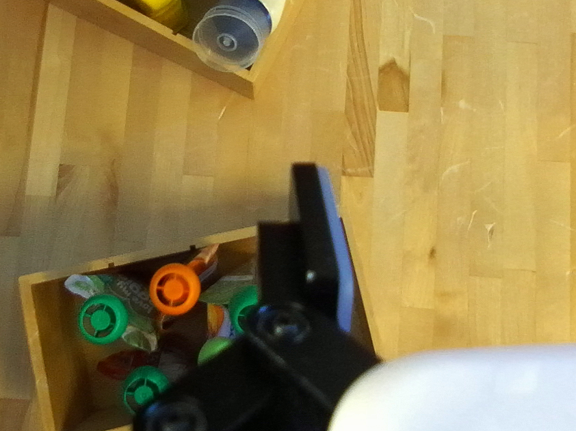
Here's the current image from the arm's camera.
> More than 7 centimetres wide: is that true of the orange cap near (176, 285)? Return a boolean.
false
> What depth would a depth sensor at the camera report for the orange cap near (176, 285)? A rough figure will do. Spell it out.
forty-six centimetres
